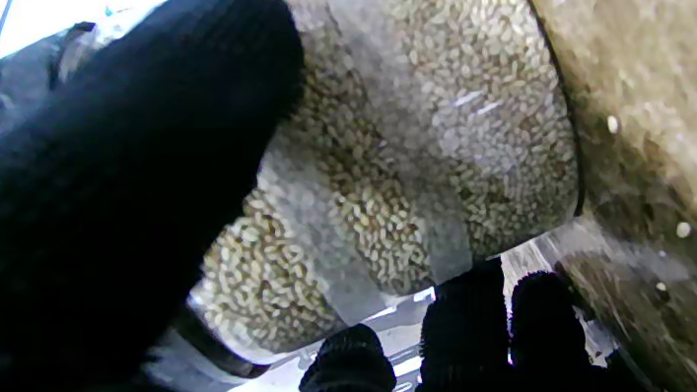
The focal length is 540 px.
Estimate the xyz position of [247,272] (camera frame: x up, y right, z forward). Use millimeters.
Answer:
(-14, -18, 103)

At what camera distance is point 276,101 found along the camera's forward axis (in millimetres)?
80

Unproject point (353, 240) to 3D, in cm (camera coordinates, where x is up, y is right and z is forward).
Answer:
(-0.8, 0.1, 10.1)

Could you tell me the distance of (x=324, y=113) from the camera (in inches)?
3.70

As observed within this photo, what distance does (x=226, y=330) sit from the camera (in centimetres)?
10.7

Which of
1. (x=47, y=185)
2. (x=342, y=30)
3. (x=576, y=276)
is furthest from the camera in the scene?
(x=576, y=276)

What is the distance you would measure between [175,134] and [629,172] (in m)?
0.068

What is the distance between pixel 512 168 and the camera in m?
0.097

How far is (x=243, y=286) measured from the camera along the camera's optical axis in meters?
0.104

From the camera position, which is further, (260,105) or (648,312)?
(648,312)

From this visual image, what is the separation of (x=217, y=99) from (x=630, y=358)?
111 millimetres

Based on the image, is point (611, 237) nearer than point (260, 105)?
No

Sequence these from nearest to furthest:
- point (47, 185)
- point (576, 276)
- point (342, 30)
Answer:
point (47, 185) < point (342, 30) < point (576, 276)

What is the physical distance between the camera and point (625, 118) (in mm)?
77

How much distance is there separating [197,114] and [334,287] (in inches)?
1.88

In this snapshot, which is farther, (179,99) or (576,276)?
(576,276)

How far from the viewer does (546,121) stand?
9.4 centimetres

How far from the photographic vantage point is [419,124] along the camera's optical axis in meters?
0.095

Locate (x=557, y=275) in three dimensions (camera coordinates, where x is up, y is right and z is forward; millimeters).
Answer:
(-23, 60, 149)

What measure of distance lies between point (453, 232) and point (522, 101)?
0.028 metres

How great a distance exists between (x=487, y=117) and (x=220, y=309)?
61 millimetres

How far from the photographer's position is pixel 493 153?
0.096m

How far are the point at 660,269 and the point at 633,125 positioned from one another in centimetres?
2.9
